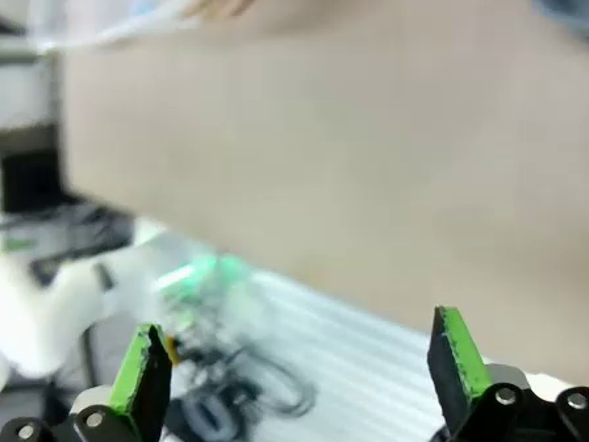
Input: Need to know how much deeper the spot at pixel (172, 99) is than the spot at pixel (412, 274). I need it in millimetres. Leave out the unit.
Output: 173
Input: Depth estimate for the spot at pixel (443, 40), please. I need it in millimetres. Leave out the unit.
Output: 399
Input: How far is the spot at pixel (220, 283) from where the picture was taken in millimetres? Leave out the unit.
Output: 867
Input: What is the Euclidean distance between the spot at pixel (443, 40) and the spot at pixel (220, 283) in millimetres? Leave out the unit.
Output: 610
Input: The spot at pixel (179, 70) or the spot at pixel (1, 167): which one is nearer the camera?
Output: spot at pixel (179, 70)
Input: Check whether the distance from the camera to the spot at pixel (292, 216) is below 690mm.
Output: yes
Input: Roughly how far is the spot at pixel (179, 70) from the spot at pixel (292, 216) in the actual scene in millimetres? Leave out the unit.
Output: 266
